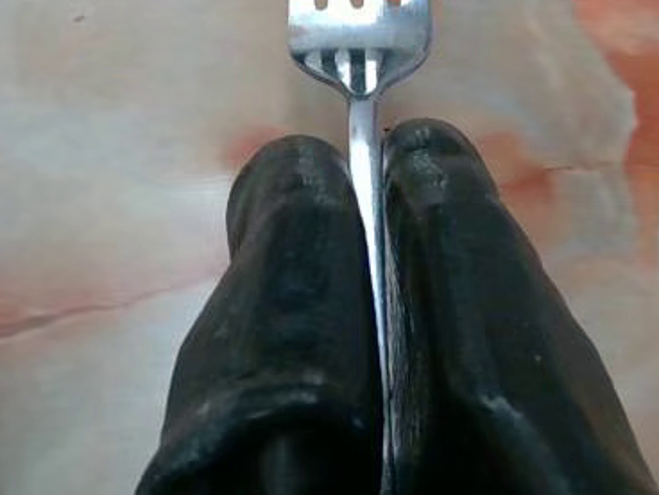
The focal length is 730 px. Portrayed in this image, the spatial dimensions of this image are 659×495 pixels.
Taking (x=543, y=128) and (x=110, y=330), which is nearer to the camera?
(x=110, y=330)

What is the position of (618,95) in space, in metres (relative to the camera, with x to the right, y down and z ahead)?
(0.068, -0.036, 0.165)

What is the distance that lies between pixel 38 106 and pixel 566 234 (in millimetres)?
110

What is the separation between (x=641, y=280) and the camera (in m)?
0.136

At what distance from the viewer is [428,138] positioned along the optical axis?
97mm

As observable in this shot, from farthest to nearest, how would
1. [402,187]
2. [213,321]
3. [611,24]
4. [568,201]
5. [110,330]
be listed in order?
[611,24] → [568,201] → [110,330] → [402,187] → [213,321]

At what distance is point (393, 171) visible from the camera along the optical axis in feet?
0.315

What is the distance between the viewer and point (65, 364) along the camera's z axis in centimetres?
11.5

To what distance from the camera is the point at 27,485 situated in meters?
0.104

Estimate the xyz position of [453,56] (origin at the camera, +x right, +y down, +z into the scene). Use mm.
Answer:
(29, -45, 167)

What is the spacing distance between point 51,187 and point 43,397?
43mm

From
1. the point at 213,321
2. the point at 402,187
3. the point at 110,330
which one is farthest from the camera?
the point at 110,330

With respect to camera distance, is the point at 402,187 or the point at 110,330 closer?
the point at 402,187

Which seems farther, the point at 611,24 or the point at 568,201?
the point at 611,24

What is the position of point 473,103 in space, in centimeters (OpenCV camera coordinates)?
(3.2, -3.2, 15.8)

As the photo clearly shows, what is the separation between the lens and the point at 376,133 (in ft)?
0.398

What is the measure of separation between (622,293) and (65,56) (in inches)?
4.94

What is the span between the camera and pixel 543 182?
14.8cm

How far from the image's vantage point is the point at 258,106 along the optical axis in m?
0.150

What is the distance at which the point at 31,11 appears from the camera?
16.3cm

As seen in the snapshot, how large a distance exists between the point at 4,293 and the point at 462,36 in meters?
0.117

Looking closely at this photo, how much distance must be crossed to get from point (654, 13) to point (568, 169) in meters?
0.067

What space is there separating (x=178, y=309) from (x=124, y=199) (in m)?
0.026
